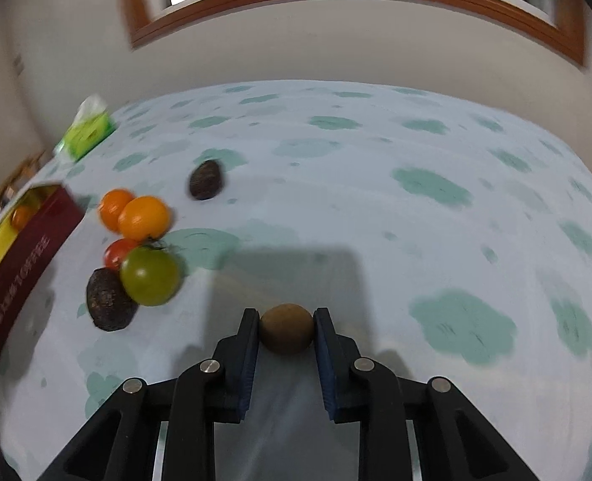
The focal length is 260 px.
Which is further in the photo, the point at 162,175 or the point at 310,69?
the point at 310,69

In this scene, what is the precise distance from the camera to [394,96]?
1.187ft

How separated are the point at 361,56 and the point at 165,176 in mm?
592

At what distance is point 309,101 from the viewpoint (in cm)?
35.6

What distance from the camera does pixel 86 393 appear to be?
100mm

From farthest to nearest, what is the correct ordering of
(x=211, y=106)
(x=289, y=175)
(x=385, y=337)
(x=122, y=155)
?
1. (x=211, y=106)
2. (x=122, y=155)
3. (x=289, y=175)
4. (x=385, y=337)

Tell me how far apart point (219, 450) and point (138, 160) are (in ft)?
1.135

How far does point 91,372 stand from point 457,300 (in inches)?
9.06

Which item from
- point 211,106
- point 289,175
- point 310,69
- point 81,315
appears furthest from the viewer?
point 310,69

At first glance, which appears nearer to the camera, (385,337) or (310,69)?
(385,337)

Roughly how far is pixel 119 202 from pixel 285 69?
0.668 metres

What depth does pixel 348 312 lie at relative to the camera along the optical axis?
0.131m

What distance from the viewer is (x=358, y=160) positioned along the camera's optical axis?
22.7cm

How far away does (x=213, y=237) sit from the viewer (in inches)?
6.99

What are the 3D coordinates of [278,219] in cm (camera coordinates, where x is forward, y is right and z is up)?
(18.3, -1.2, 1.5)

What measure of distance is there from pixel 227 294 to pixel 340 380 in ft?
0.301

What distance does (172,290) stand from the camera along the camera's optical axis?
13.9cm

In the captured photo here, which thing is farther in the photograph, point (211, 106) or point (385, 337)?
point (211, 106)

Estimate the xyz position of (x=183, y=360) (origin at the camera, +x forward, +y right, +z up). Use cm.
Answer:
(11.8, -6.0, -6.4)

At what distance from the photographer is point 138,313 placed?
0.456 feet

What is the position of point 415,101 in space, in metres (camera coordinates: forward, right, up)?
(0.344, 0.194, 0.226)

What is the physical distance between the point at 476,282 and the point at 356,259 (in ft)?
0.263

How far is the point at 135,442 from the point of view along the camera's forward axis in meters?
0.040
